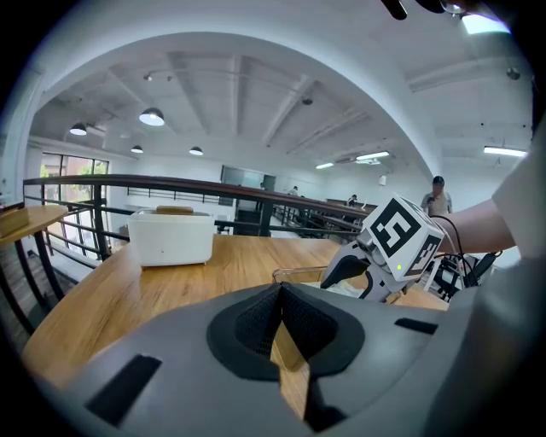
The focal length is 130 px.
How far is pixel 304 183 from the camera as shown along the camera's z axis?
257.02 inches

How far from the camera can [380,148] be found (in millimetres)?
3701

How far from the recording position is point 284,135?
16.738ft

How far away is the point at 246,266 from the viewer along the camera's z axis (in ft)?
1.314

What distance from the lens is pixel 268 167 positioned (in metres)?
6.467

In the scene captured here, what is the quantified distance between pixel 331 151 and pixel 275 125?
9.185 ft

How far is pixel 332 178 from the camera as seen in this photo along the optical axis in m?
6.655

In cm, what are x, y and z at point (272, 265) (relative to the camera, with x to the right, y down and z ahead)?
(-2.1, 16.5, 44.3)

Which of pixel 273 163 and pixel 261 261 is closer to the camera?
pixel 261 261

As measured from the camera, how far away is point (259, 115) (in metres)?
4.067

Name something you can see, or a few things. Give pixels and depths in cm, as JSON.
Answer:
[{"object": "white box", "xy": [171, 238], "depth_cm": 26.5}]

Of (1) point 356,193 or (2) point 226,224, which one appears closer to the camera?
(2) point 226,224

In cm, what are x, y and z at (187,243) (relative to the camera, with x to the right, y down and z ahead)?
(-23.8, 6.6, 29.5)

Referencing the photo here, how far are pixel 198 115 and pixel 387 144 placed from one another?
7.008 metres

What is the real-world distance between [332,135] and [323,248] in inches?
197.91

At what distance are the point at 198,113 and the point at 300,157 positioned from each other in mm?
5095

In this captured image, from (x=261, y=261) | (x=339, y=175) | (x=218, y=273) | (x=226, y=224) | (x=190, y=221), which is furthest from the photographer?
(x=339, y=175)

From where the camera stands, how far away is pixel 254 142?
5.995m
